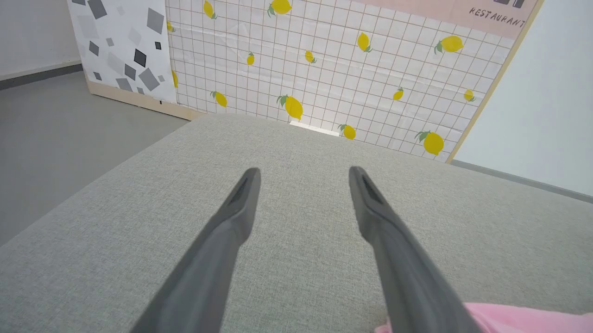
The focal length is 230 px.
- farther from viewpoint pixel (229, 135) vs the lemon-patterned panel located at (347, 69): lemon-patterned panel located at (347, 69)
